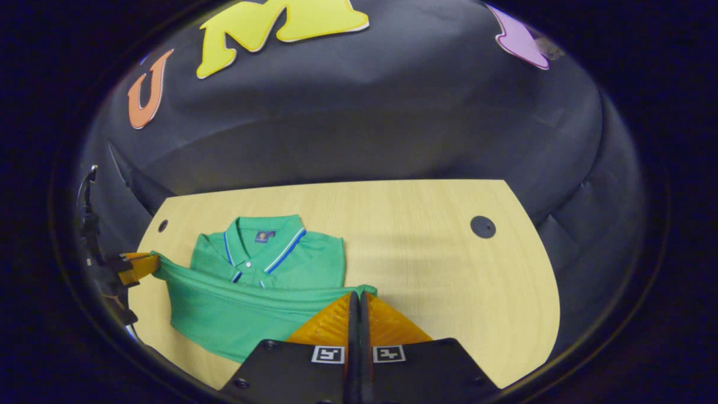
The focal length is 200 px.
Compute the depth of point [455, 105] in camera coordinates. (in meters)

0.27m

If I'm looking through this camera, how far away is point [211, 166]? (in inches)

15in

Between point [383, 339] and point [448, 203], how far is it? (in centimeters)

34cm

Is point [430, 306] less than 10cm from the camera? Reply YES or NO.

NO

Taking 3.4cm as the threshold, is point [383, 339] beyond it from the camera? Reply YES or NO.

YES

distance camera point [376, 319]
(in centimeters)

9cm

